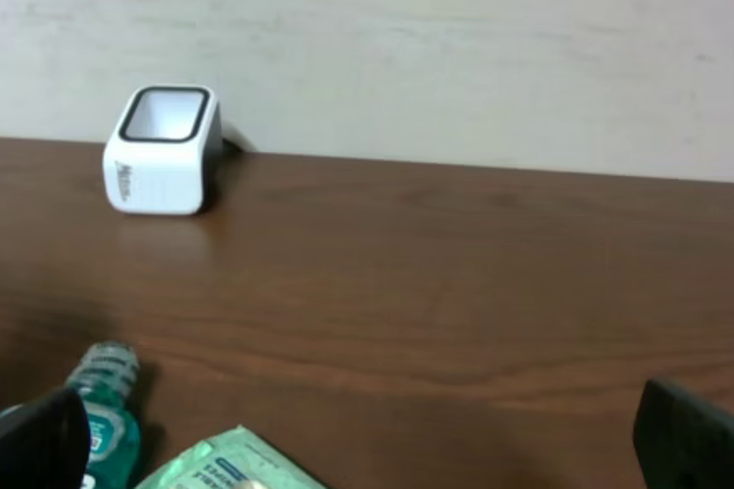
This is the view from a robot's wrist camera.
Lateral offset, tool tip to the Listerine bottle? No need to be exact. Tell me briefly. -> Close to 131 millimetres left.
